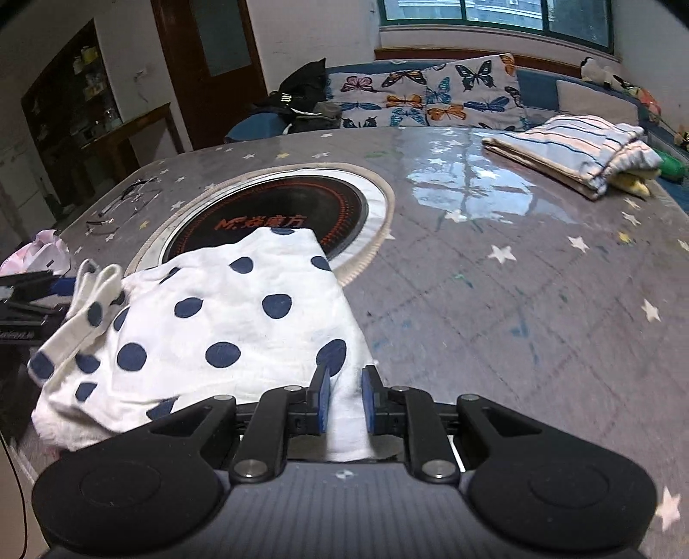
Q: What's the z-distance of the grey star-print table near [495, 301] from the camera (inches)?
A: About 8.3in from the camera.
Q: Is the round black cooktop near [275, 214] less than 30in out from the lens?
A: Yes.
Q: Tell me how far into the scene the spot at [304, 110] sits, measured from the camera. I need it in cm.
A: Maybe 150.7cm.
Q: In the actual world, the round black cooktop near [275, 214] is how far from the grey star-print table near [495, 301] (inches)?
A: Roughly 9.9in in a straight line.
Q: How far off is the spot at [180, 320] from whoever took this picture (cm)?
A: 18.9cm or so.
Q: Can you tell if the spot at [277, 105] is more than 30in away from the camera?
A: Yes.
